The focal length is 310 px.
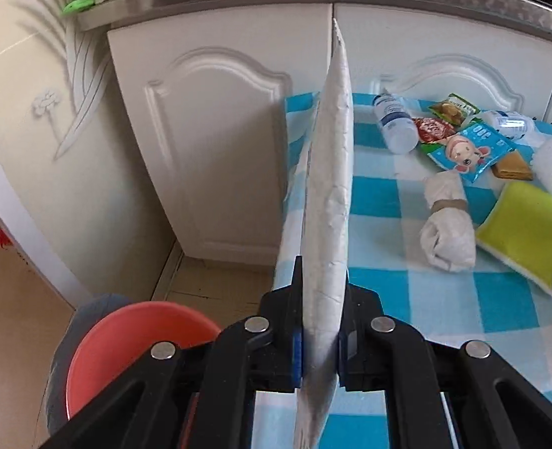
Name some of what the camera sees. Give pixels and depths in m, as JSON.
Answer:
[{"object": "red bin", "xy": [124, 341], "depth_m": 0.318}, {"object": "flat white packet", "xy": [332, 181], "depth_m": 0.083}, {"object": "snack wrappers", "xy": [466, 154], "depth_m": 0.289}]

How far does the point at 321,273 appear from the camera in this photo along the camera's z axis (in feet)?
0.269

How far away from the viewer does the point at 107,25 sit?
476 mm

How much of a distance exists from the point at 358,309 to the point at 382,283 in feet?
0.458

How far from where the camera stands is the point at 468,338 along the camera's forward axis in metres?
0.175

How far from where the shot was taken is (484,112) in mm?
318

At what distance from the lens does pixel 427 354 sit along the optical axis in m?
0.064

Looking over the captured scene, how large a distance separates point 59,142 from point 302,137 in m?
0.461

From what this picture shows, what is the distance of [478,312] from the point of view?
186 mm

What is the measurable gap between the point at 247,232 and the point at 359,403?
1.942ft

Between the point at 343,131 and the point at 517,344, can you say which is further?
the point at 517,344

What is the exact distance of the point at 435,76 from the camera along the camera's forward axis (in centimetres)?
38.5

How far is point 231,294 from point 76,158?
0.556 metres

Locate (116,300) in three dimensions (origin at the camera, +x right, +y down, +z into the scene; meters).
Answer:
(-0.228, 0.112, 0.385)

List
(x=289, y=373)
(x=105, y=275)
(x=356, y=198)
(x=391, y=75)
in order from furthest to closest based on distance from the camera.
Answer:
(x=105, y=275) → (x=391, y=75) → (x=356, y=198) → (x=289, y=373)

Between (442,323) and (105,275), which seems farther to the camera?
(105,275)

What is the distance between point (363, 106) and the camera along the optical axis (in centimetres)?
40.7

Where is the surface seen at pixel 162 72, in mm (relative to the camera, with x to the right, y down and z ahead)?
(-207, -254, 461)
